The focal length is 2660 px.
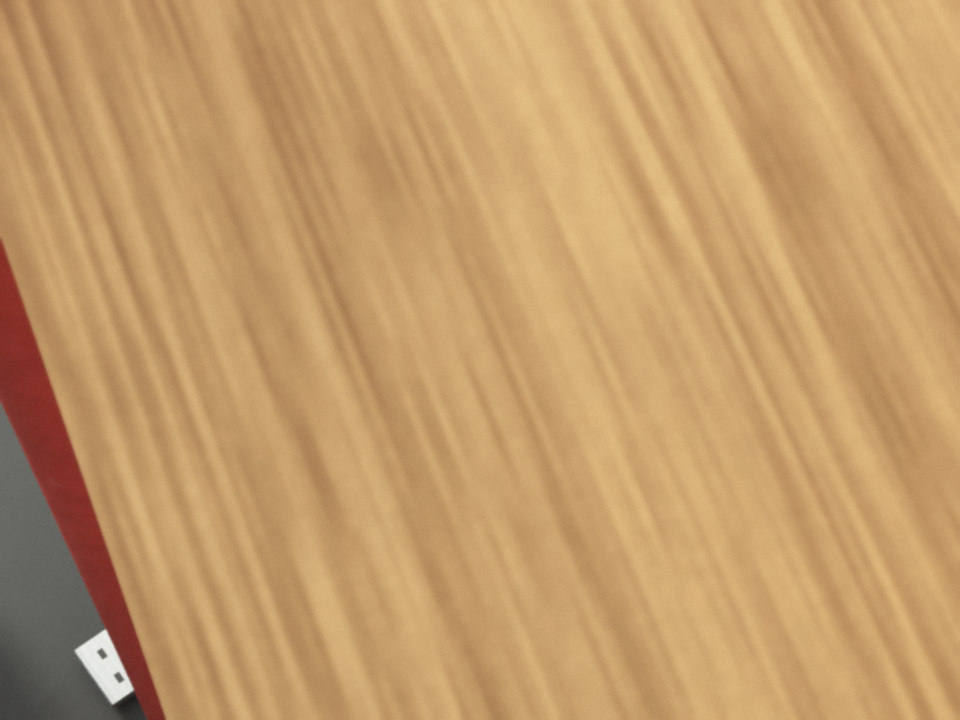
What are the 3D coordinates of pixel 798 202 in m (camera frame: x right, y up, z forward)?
(0.029, 0.014, 0.241)

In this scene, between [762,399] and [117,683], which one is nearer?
[762,399]

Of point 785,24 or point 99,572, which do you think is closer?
point 785,24

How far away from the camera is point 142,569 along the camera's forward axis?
0.23 m

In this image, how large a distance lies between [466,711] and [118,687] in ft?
1.05

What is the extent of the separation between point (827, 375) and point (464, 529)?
35mm

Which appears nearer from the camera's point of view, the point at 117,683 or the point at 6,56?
the point at 6,56

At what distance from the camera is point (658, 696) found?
0.729 ft

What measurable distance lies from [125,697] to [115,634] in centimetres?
11.8

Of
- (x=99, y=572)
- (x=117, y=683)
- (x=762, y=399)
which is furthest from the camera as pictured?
(x=117, y=683)

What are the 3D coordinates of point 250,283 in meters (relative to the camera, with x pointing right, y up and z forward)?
(-0.021, 0.007, 0.238)

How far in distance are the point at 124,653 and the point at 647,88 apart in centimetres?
20.8

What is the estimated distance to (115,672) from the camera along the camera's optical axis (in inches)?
21.01

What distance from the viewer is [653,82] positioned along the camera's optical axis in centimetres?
24.6

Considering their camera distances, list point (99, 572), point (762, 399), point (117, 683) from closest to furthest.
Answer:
1. point (762, 399)
2. point (99, 572)
3. point (117, 683)

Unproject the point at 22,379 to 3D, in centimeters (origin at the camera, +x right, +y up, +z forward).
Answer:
(-5.5, -0.2, 32.1)

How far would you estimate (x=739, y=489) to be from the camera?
0.753 ft

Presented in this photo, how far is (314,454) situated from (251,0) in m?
0.05

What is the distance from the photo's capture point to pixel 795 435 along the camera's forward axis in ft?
0.76

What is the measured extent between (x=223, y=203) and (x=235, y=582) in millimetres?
36

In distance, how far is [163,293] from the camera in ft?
0.78

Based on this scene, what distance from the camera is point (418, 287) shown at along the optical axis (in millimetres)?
238

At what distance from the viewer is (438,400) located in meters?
0.23
